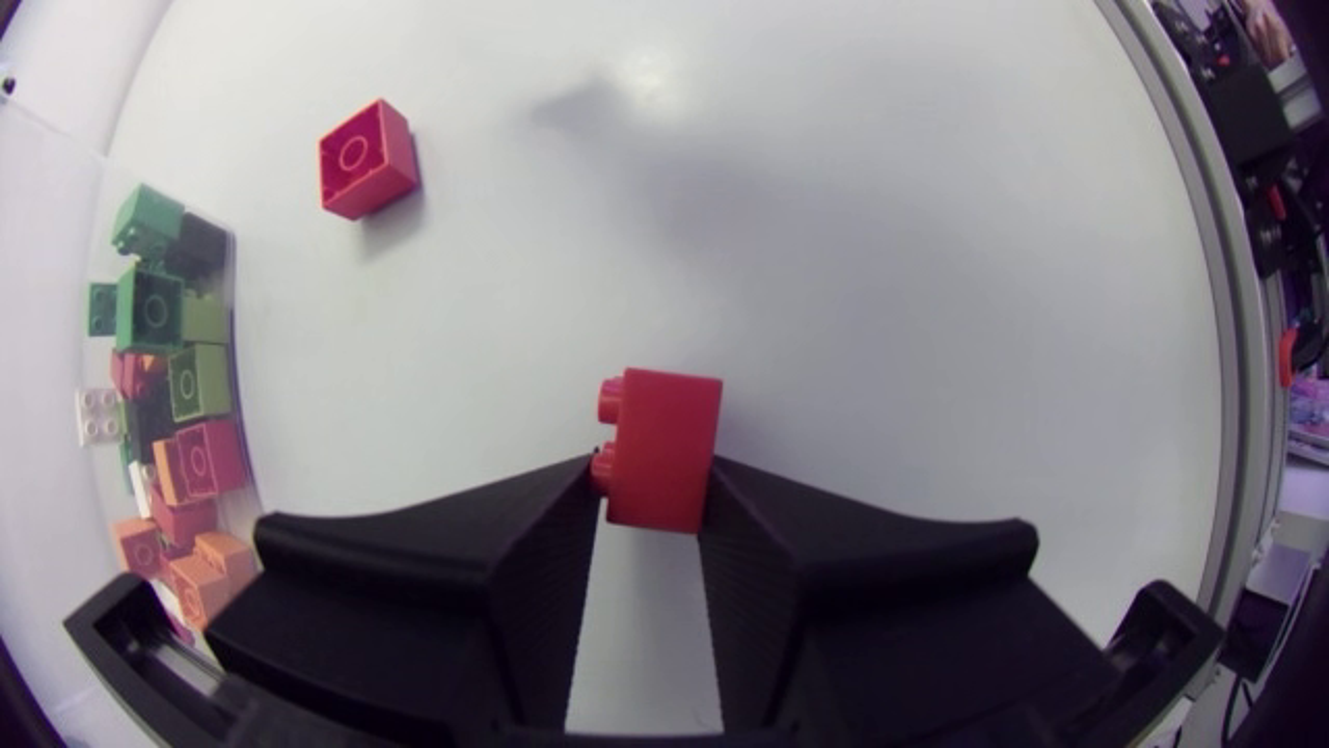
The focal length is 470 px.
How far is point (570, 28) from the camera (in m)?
0.149
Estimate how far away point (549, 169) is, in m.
0.145
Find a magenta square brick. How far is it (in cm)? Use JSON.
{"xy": [366, 148], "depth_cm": 13.3}
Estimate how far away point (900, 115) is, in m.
0.133
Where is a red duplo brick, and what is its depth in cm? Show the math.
Pixel: (661, 406)
Edges: (608, 444), (711, 457)
Apparent size = √((711 − 608)² + (457 − 444)²) = 104 px
True size ≈ 2.0 cm
Depth = focal length × true size ÷ apparent size = 470 × 2.0 ÷ 104 = 9.0 cm
